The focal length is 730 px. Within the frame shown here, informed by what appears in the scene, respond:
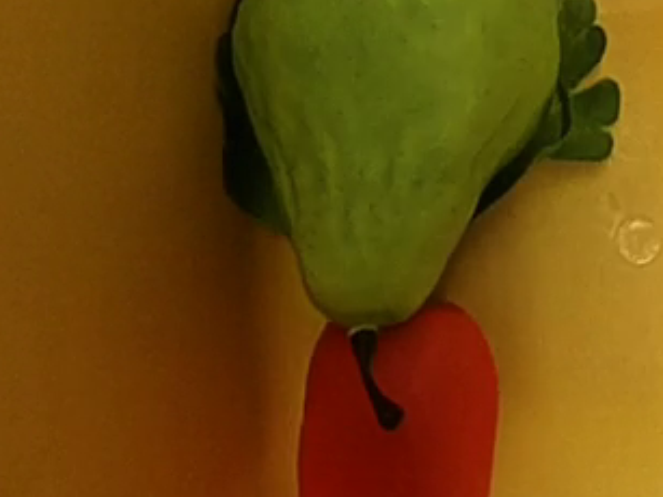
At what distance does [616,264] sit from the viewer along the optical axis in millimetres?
166

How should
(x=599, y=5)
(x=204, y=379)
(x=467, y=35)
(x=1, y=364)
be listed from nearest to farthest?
(x=1, y=364) < (x=467, y=35) < (x=204, y=379) < (x=599, y=5)

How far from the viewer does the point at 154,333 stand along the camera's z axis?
0.439 ft

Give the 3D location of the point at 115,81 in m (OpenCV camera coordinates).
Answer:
(-0.039, -0.030, 0.126)

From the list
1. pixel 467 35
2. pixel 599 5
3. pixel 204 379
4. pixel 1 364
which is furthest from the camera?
pixel 599 5

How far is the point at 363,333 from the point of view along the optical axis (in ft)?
0.43

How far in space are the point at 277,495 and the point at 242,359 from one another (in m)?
0.04

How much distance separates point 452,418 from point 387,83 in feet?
0.21

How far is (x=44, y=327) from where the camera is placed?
0.346ft

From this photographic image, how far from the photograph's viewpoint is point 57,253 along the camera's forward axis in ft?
0.36

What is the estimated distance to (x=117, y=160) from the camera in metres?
0.13

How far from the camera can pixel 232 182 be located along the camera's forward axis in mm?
169

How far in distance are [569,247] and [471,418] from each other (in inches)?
2.08

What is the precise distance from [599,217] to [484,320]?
3.8cm

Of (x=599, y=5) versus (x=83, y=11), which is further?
(x=599, y=5)

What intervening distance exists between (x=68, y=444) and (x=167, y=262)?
45 mm

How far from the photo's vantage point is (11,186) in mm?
101

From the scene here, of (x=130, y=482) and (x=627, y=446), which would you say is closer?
(x=130, y=482)

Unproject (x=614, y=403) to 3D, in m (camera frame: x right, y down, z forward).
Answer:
(0.067, 0.038, 0.164)

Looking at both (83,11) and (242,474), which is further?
(242,474)

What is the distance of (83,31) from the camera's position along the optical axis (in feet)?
0.38

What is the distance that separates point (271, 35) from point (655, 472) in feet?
0.43

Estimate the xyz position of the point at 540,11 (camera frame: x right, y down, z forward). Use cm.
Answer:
(3.9, -4.4, 12.7)
